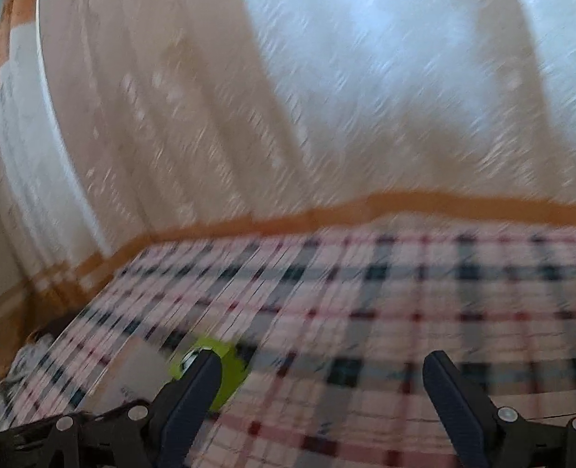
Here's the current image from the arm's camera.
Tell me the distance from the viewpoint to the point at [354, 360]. Its depth is about 17.4 cm.
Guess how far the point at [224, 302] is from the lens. The depth is 27.9 cm.
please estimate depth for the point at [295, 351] 19.6 cm, roughly.
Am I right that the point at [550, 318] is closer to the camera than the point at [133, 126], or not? Yes
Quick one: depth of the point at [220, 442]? Looks like 14.2 cm.
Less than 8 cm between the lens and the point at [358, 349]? No
